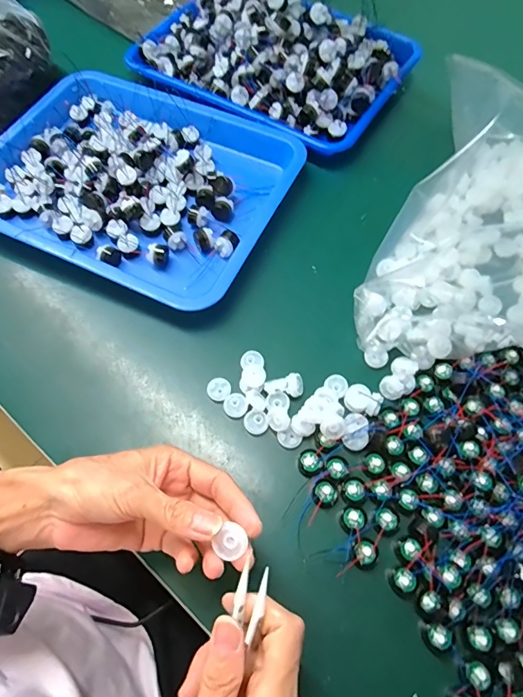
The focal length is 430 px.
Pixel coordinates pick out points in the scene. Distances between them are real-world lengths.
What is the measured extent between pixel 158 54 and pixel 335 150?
296mm

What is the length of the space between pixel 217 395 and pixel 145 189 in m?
0.25

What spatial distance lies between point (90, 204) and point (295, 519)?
390 mm

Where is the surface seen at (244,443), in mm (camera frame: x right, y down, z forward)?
(-15, 83, 374)

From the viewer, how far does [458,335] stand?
412 mm

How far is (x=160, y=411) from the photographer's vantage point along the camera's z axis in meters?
0.38

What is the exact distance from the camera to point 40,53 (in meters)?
0.54

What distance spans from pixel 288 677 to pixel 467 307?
13.86 inches

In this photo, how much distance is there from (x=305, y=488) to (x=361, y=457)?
0.176ft

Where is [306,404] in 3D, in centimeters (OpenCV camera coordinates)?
(3.9, 4.9, 37.4)

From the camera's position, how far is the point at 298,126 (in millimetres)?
540

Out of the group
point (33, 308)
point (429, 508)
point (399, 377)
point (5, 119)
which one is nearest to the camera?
point (429, 508)

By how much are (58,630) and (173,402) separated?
0.23m

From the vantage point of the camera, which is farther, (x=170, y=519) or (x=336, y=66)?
(x=336, y=66)

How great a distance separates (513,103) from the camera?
394 mm

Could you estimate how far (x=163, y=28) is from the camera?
2.020 ft

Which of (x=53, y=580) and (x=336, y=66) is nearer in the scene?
(x=53, y=580)

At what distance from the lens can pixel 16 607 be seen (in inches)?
10.15

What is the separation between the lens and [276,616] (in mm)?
226

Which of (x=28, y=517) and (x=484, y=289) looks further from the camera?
(x=484, y=289)

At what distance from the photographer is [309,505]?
344 millimetres

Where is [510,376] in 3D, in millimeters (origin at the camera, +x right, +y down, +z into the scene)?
(224, 26, 401)

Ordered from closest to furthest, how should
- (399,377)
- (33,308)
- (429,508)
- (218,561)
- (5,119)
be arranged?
(218,561) < (429,508) < (399,377) < (33,308) < (5,119)
